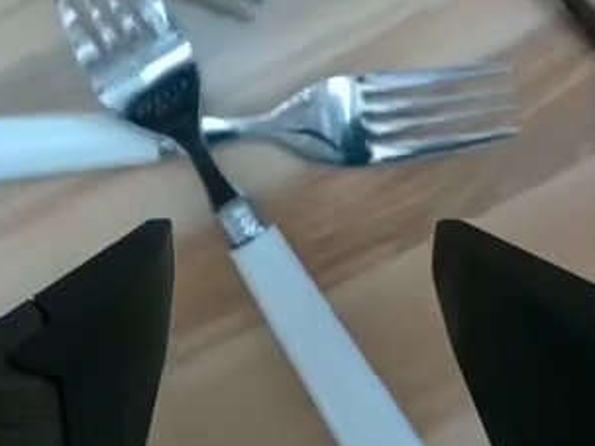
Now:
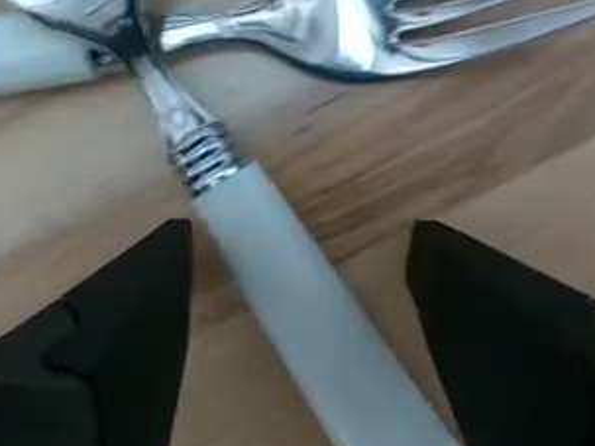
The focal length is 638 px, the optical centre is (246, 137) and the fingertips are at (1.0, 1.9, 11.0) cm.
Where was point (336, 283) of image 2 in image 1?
[327, 308]
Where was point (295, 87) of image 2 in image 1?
[298, 169]
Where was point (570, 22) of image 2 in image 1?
[475, 138]
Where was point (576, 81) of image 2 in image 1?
[479, 172]
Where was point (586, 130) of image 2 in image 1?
[487, 203]
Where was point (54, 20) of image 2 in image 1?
[132, 116]
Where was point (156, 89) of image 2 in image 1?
[206, 170]
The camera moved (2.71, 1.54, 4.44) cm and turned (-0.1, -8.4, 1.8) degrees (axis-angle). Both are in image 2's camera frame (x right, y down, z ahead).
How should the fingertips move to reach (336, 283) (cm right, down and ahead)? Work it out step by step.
In image 1: (327, 308)
Lens distortion: small
Without the rotation = (327, 308) rotated by (0.1, 8.4, -1.8) degrees = (430, 308)
Parallax in x = 430 − 336 = 94 px
Pixels from centre = 430 − 246 = 184 px
Depth = (focal length × move right − pixels from centre × move ahead) ÷ parallax = (638 × 2.71 − 184 × 4.44) ÷ 94 = (1728.98 − 816.96) ÷ 94 = 912.02 ÷ 94 = 9.7 cm
Right of the camera = (x − centre x) × depth ÷ focal length = (336 − 246) × 9.7 ÷ 638 = 1.4 cm
Down from the camera = (y − centre y) × depth ÷ focal length = (283 − 137) × 9.7 ÷ 638 = 2.2 cm
From the fingertips = (right, down, depth) − fingertips = (1.4, 2.2, 9.7) − (1.0, 1.9, 11.0) = (0.4, 0.3, -1.3) cm
Between the fingers? yes
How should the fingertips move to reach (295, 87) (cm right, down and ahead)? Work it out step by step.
In image 1: (298, 169)
Lens distortion: small
Without the rotation = (298, 169) rotated by (0.1, 8.4, -1.8) degrees = (395, 165)
Parallax in x = 395 − 295 = 100 px
Pixels from centre = 395 − 246 = 149 px
Depth = (focal length × move right − pixels from centre × move ahead) ÷ parallax = (638 × 2.71 − 149 × 4.44) ÷ 100 = (1728.98 − 661.56) ÷ 100 = 1067.42 ÷ 100 = 10.7 cm
Right of the camera = (x − centre x) × depth ÷ focal length = (295 − 246) × 10.7 ÷ 638 = 0.8 cm
Down from the camera = (y − centre y) × depth ÷ focal length = (87 − 137) × 10.7 ÷ 638 = -0.8 cm
From the fingertips = (right, down, depth) − fingertips = (0.8, -0.8, 10.7) − (1.0, 1.9, 11.0) = (-0.2, -2.7, -0.3) cm
Between the fingers? no
